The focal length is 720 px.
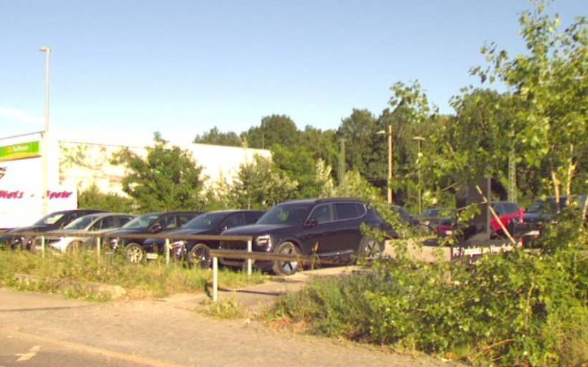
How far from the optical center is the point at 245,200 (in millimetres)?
41553

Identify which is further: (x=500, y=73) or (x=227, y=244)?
(x=227, y=244)

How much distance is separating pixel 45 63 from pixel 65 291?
19730mm

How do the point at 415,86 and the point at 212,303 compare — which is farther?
the point at 212,303

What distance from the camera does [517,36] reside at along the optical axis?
24.7ft

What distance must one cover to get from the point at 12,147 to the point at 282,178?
95.1 feet

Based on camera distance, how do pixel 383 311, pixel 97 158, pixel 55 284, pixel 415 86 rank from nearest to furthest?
pixel 415 86 → pixel 383 311 → pixel 55 284 → pixel 97 158

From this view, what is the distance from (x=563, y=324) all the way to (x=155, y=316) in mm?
6875

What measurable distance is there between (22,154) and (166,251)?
46.6 m

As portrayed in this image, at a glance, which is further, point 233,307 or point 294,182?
point 294,182

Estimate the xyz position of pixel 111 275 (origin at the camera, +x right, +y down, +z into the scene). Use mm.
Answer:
(-3641, 1802, 14280)

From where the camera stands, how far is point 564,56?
7.63m

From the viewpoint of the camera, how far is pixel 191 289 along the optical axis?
531 inches

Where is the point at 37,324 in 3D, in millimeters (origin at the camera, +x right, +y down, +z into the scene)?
(-4170, 2242, 11619)

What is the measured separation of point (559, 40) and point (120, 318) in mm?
7730

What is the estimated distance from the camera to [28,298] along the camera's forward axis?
1417cm

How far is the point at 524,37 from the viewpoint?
24.8 feet

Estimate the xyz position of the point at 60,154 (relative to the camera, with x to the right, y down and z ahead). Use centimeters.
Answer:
(-1853, -222, 5695)

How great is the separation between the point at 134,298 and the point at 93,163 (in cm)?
4816

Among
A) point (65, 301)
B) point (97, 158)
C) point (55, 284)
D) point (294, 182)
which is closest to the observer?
point (65, 301)

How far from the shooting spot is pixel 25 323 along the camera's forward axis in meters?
11.8

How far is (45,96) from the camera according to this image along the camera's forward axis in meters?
30.8

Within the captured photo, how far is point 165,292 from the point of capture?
44.5ft
